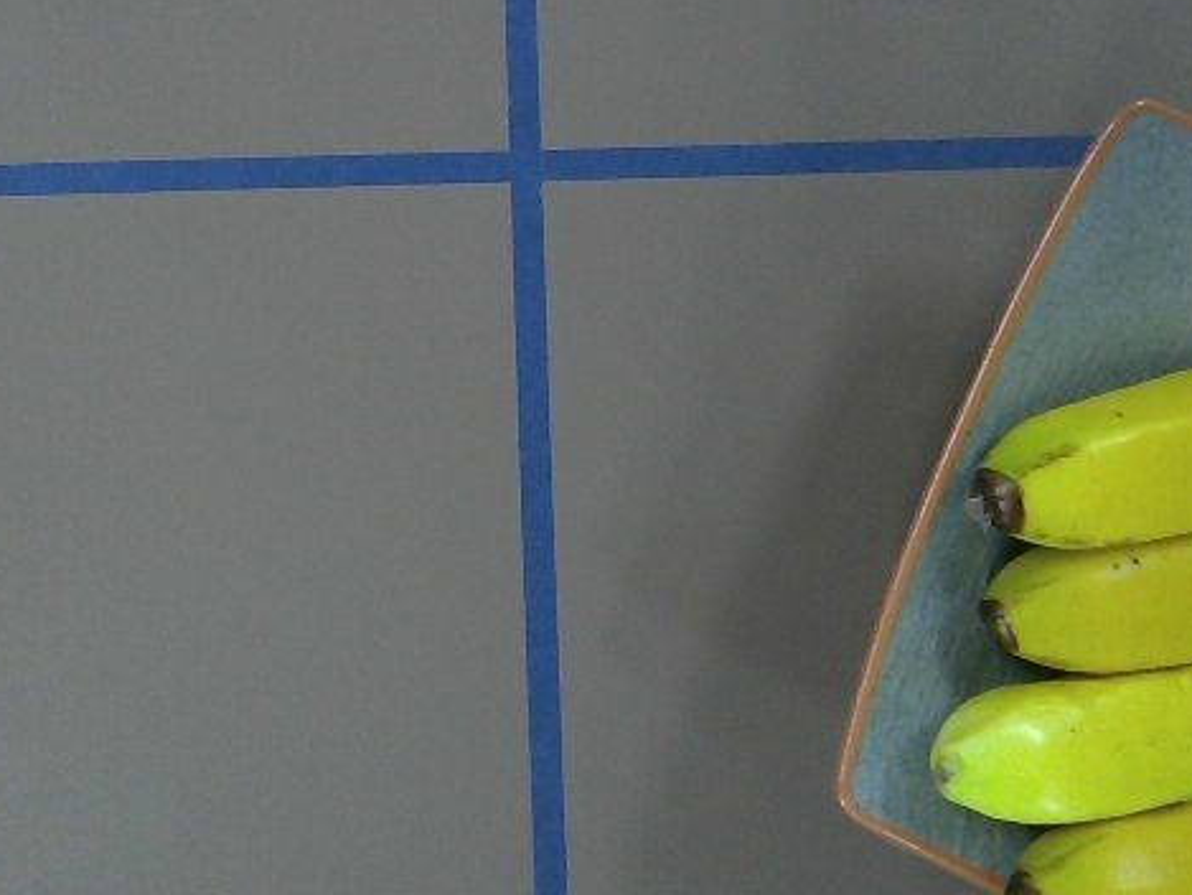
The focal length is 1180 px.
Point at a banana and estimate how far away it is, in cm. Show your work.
Pixel: (1162, 456)
Endpoints: (1110, 393), (1139, 540)
Size in the image = √((1139 − 1110)² + (540 − 393)²) = 150 px
Real size ≈ 3.8 cm
Distance = focal length × real size / size in the image = 1180 × 3.8 / 150 = 29.9 cm
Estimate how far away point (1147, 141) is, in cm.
31.2
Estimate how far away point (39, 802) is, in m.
0.359
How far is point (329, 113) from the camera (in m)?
0.373
